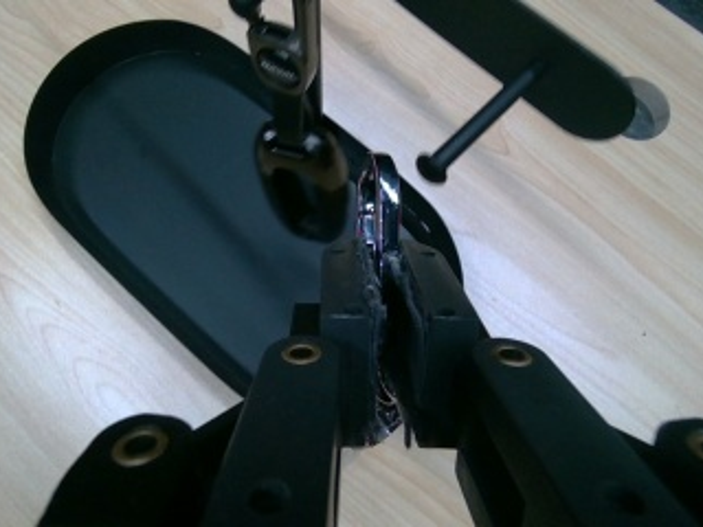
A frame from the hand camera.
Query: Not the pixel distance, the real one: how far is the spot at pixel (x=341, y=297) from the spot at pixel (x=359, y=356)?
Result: ~1.1 cm
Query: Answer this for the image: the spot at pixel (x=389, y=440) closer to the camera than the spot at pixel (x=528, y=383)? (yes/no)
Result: no
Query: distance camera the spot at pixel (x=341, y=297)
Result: ~8.3 cm
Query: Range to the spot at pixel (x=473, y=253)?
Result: ~30.6 cm
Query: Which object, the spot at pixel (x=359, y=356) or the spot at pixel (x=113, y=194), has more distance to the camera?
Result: the spot at pixel (x=113, y=194)
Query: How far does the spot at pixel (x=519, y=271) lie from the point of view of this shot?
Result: ~30.6 cm
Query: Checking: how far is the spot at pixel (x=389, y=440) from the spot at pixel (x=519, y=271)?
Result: ~13.2 cm
